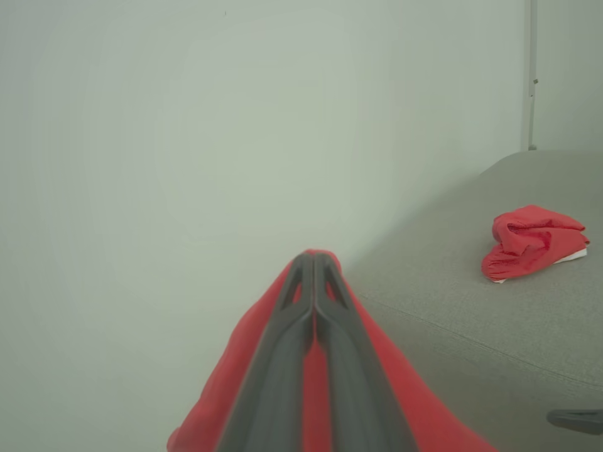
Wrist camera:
The camera is separated from pixel column 55, row 176 by 0.444 metres.
The estimated depth of pixel column 332, row 41 from the camera is 0.694 metres.
The vector from pixel column 12, row 183 to pixel column 55, row 176 has a length of 0.050 metres.
